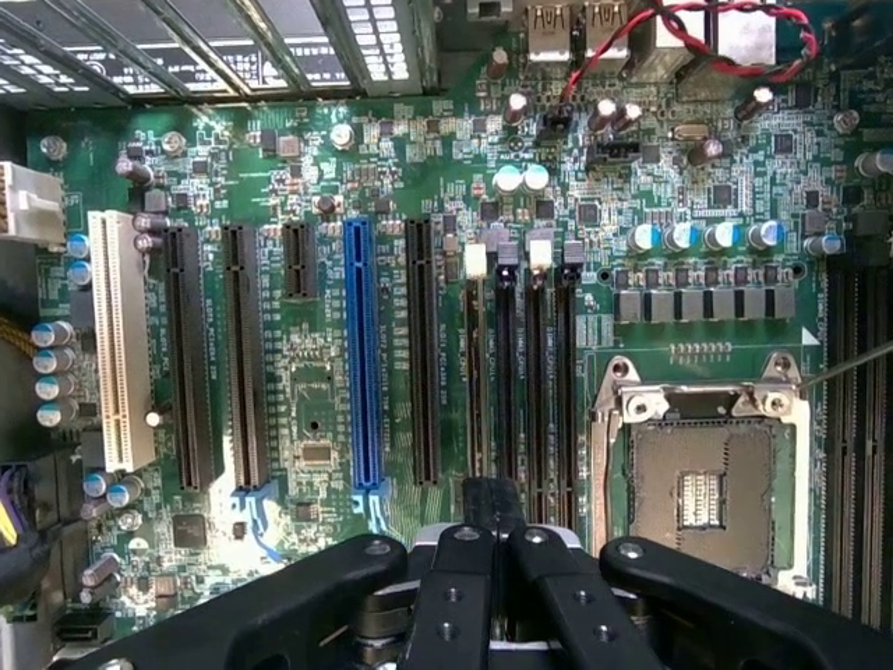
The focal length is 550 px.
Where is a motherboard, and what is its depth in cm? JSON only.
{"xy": [339, 307], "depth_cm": 19.3}
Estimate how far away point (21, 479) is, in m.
0.169
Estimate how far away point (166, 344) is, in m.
0.194
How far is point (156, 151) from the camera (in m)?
0.190
